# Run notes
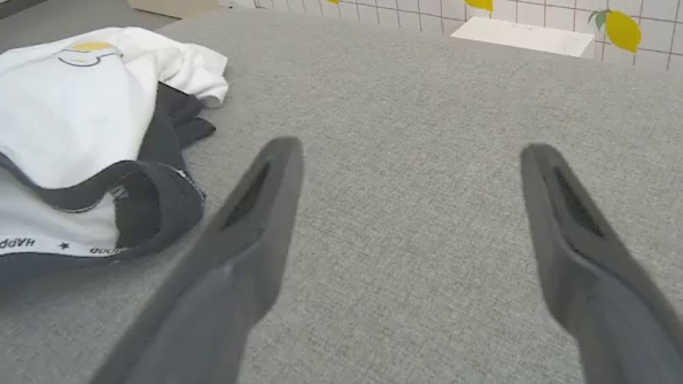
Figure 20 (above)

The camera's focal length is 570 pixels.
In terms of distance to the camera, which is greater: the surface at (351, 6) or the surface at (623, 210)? The surface at (351, 6)
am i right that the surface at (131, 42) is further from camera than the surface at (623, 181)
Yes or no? Yes
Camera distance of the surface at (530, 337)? 20.5 cm
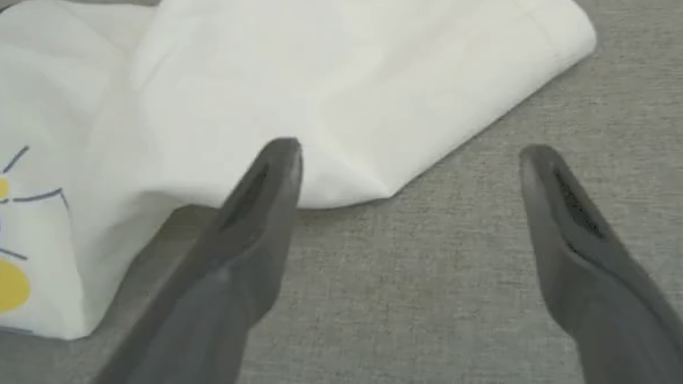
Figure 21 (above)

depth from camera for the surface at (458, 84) 19.9 cm
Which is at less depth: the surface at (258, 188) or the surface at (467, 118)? The surface at (258, 188)
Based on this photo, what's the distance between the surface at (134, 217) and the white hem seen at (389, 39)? 11.3 cm
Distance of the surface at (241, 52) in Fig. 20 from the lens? 45.8 cm
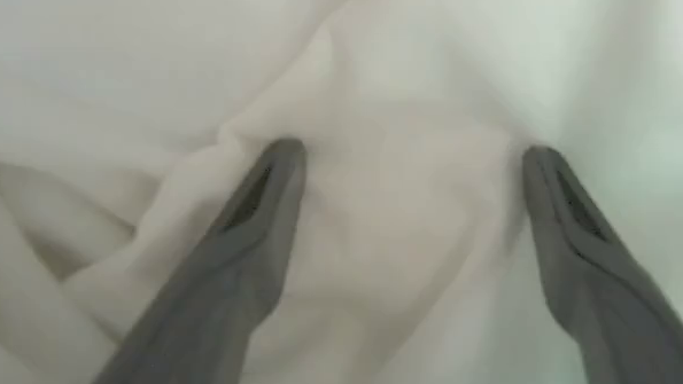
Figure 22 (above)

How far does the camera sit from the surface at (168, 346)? 7.5 cm
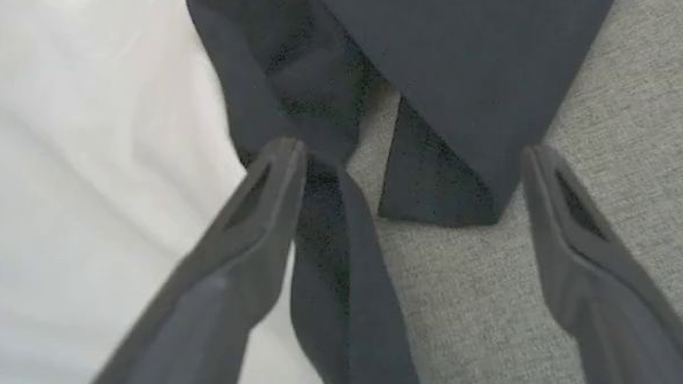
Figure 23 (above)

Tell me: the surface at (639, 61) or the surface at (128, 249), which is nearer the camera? The surface at (639, 61)
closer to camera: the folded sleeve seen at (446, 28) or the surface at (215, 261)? The surface at (215, 261)
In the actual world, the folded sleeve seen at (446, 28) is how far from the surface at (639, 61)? 6.4 cm
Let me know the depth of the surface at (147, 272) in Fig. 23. 21.2 cm
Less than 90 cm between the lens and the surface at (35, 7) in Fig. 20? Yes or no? No
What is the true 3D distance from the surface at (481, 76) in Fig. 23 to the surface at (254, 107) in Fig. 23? 7.6 cm
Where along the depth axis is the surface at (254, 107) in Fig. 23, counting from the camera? 19.1 cm
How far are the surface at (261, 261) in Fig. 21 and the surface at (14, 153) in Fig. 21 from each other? 17.0 cm
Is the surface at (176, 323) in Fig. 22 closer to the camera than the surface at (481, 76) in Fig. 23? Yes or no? Yes
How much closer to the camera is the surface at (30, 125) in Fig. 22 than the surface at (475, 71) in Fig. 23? 5.4 cm
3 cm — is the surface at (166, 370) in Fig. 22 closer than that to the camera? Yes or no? No
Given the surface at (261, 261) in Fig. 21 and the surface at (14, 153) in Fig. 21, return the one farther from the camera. The surface at (14, 153) in Fig. 21
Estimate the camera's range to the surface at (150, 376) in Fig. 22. 7.1 cm
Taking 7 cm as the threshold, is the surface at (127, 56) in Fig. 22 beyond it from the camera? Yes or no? Yes
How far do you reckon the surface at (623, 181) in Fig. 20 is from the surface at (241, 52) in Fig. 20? 31.3 cm
